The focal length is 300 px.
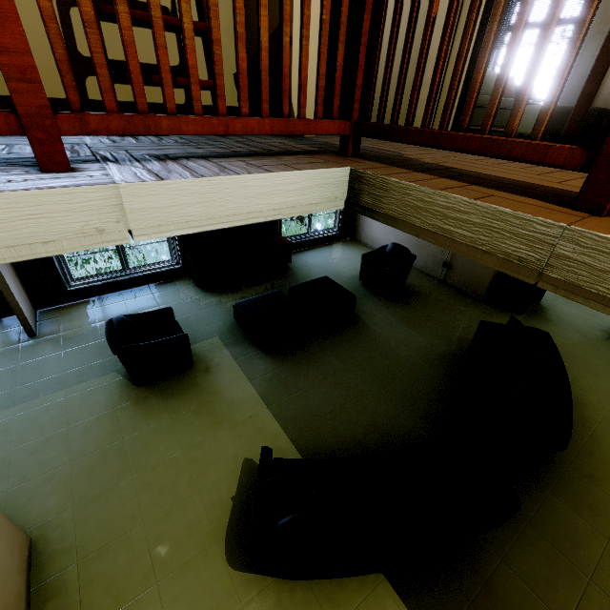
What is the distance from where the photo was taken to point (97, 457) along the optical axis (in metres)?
3.23

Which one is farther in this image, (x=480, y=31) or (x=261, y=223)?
(x=261, y=223)

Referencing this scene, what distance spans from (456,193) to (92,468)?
400cm

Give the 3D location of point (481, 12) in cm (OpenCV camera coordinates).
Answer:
(169, -279, 292)

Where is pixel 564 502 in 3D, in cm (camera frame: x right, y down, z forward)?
(265, 201, 311)

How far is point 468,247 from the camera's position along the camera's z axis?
112 cm

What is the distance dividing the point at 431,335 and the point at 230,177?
4930mm

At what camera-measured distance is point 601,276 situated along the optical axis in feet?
2.74

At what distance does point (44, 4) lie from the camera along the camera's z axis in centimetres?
90

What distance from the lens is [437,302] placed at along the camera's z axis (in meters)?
6.21

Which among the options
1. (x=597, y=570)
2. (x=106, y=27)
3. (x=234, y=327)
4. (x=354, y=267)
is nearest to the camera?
(x=106, y=27)

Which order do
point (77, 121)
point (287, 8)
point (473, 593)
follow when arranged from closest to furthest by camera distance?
point (77, 121) → point (287, 8) → point (473, 593)

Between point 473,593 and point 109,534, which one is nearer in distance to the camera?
point 473,593

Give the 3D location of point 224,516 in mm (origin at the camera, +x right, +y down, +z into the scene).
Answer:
(-752, 1972, 2850)

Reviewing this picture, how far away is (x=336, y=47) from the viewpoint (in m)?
1.45

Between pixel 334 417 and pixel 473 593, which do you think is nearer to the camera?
pixel 473 593

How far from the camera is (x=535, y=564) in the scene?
2.67m

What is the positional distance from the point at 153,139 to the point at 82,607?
343 centimetres

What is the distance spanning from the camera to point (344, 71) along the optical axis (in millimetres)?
4254

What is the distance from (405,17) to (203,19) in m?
2.63

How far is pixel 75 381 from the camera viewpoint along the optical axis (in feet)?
13.3

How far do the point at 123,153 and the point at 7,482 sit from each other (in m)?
3.56

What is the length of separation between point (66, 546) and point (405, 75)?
4.15 meters
